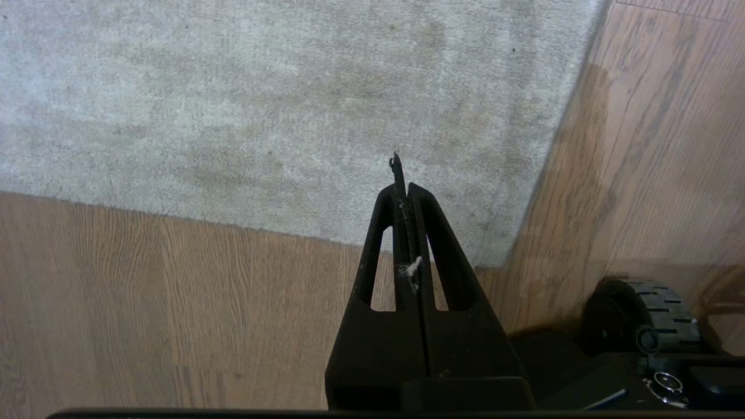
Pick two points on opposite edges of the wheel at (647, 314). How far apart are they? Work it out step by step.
Real size ≈ 13.7 cm
Endpoints: (583, 315), (690, 314)
Apparent size = √((690 - 583)² + (315 - 314)²) = 107 px
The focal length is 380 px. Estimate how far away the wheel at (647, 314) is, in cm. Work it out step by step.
Distance from the camera = focal length · real size / apparent size = 380 · 13.7 / 107 = 48.7 cm
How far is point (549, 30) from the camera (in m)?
0.41
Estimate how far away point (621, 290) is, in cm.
48.8
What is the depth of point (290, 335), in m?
0.60
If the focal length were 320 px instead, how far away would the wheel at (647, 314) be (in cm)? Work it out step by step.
Distance from the camera = focal length · real size / apparent size = 320 · 13.7 / 107 = 41.0 cm
